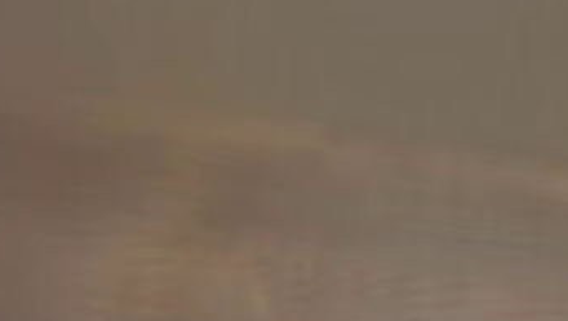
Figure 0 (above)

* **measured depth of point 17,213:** 527 millimeters
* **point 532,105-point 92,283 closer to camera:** point 92,283
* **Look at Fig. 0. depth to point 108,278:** 459 millimeters
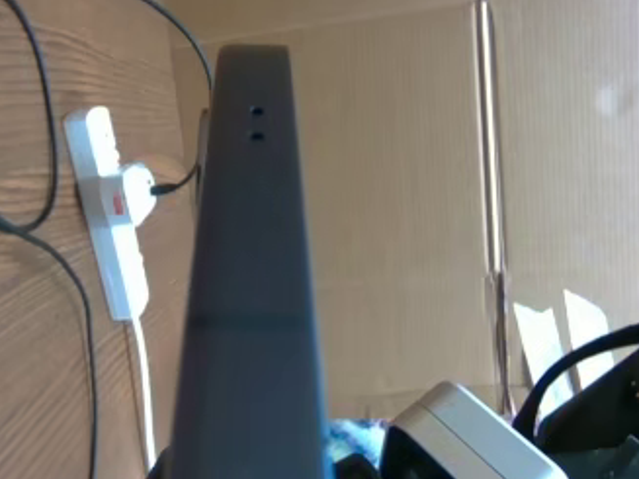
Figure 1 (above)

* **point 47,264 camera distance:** 485 millimeters
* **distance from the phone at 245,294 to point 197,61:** 918 millimeters
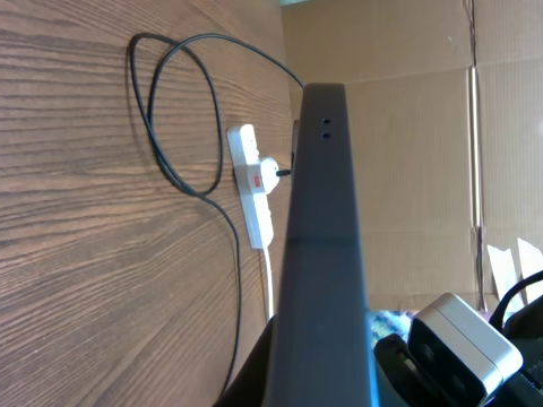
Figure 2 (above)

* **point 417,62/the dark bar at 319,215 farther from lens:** point 417,62
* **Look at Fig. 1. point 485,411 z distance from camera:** 186 millimeters
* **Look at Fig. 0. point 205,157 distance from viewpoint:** 617 millimeters
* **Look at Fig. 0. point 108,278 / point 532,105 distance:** 495 millimeters
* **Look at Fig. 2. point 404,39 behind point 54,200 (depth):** 559 millimeters
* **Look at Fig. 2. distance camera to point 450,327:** 162 millimeters
